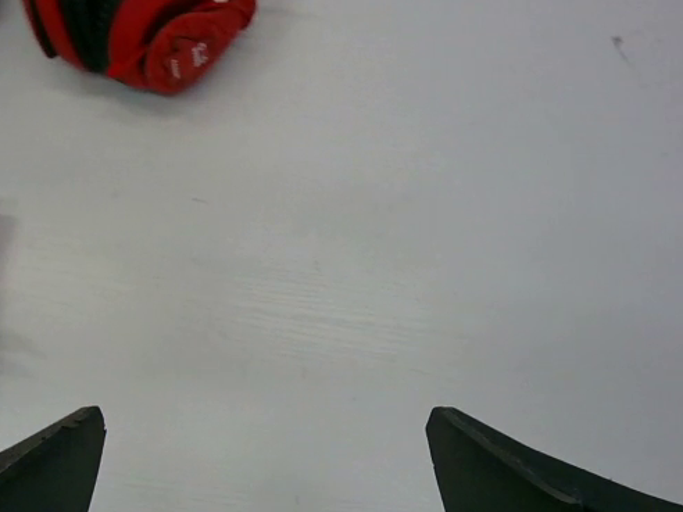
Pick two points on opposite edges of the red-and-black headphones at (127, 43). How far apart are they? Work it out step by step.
Actual size ≈ 12.6 cm
Edge pixels: (39, 43), (231, 43)
Size in the image = 231 − 39 = 192 px
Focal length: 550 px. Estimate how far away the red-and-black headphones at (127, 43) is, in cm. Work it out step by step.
Distance = focal length × actual size ÷ size in the image = 550 × 12.6 ÷ 192 = 36.1 cm
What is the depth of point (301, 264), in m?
0.388
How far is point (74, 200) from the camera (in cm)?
39.5
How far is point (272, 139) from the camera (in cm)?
39.8
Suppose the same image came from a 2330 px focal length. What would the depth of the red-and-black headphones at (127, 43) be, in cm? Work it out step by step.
Distance = focal length × actual size ÷ size in the image = 2330 × 12.6 ÷ 192 = 152.9 cm
